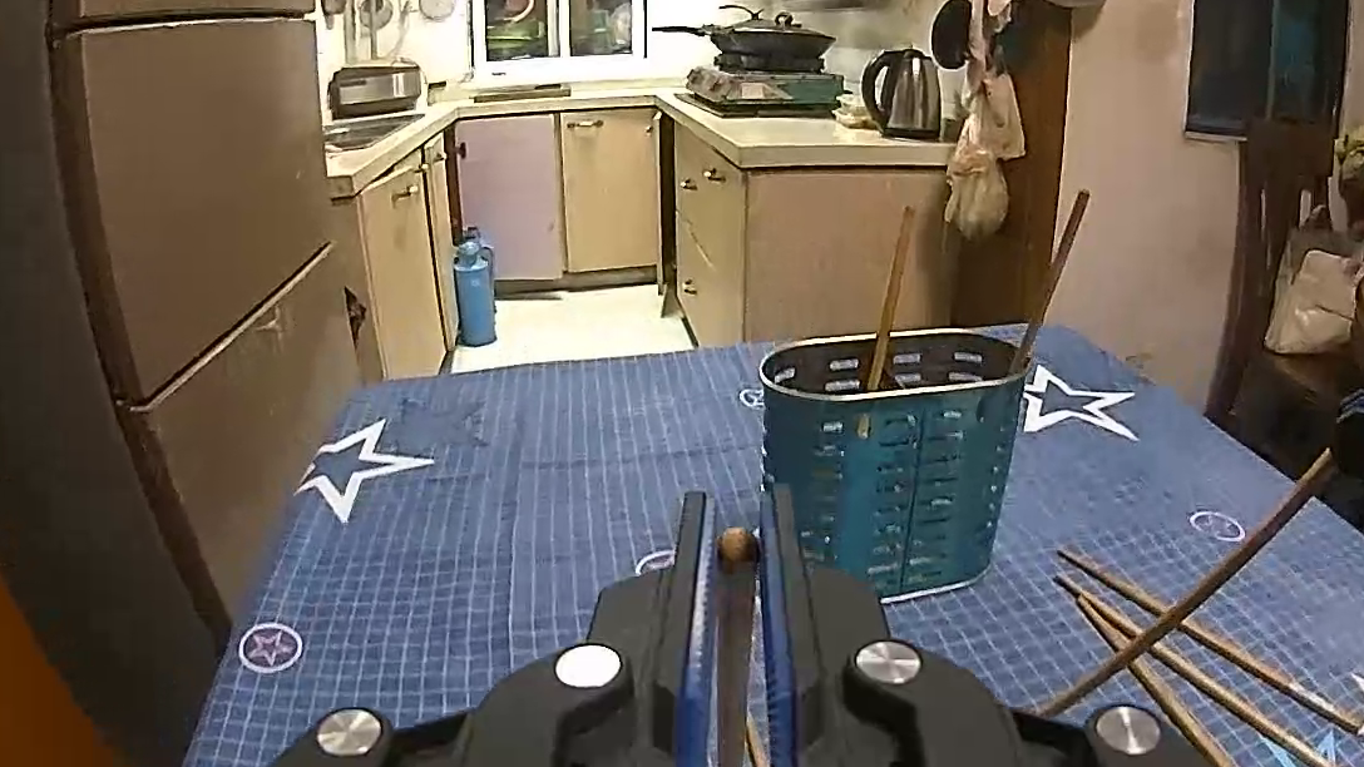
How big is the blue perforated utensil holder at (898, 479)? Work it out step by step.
Physical size ≈ 14.0 cm
Opposite edges: (890, 361), (902, 595)
Size in the image = √((902 − 890)² + (595 − 361)²) = 234 px
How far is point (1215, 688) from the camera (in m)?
0.33
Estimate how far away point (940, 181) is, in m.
1.69
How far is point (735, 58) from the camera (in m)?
2.36
